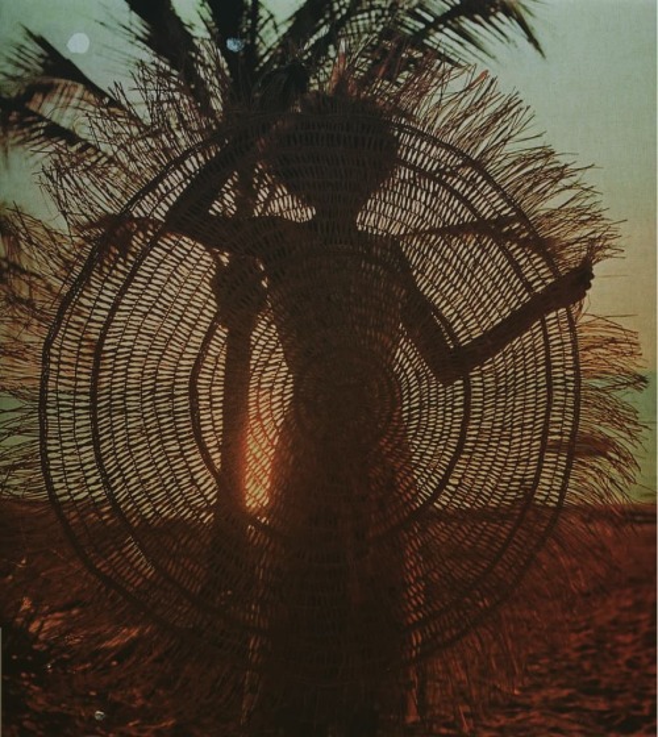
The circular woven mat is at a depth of 229 cm.
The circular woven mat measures 102 cm across.
